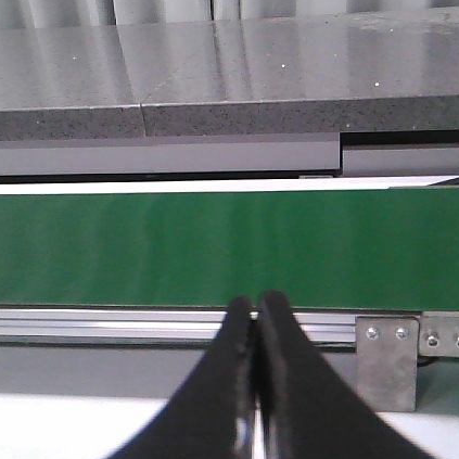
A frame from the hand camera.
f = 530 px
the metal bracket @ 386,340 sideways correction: Right 0.070 meters.
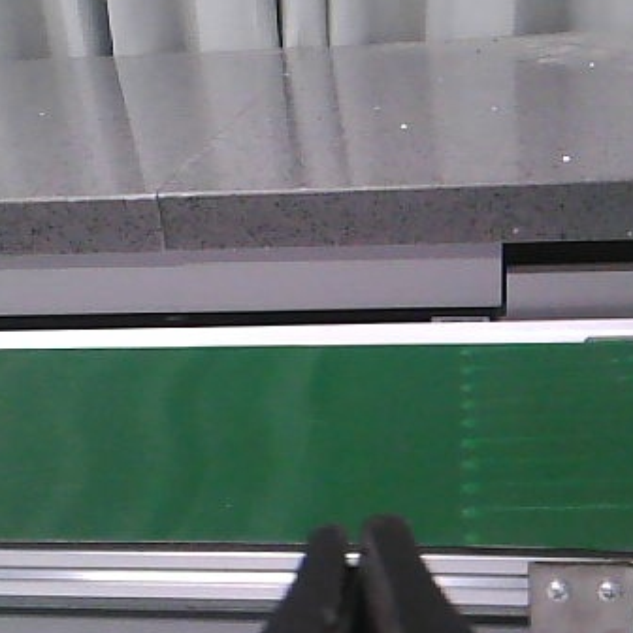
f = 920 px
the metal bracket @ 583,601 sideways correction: Right 0.070 meters.
